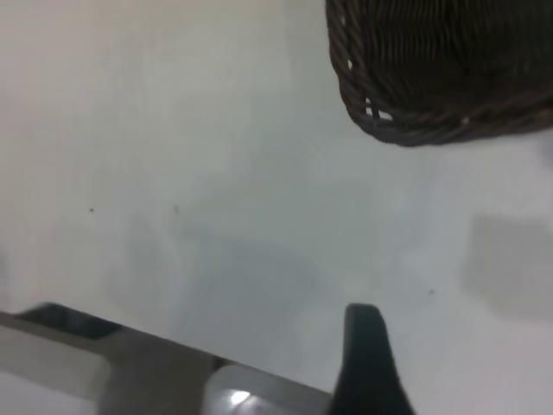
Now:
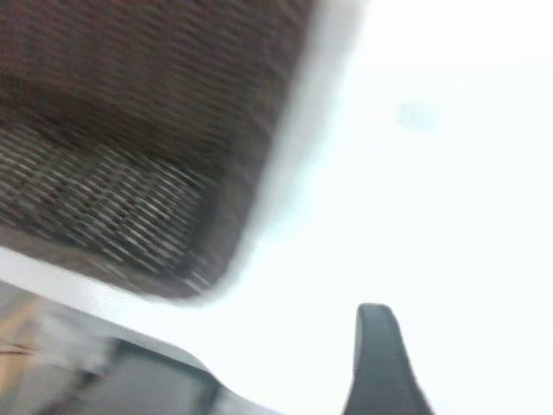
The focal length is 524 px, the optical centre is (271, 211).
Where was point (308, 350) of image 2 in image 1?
out of view
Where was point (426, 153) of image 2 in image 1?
out of view
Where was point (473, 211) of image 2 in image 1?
out of view
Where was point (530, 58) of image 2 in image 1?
out of view
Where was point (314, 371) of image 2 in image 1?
out of view
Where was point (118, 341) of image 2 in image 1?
out of view
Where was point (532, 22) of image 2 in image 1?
out of view
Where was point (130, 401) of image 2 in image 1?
out of view
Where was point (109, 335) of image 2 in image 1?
out of view
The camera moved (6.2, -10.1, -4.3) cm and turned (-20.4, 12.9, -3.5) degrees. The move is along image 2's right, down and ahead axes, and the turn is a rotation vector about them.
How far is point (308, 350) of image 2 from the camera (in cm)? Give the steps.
Match in image 1: out of view, so can't triangulate
Estimated depth ≈ 38.1 cm
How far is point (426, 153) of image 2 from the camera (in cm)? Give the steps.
Match in image 1: out of view, so can't triangulate
Estimated depth ≈ 30.4 cm
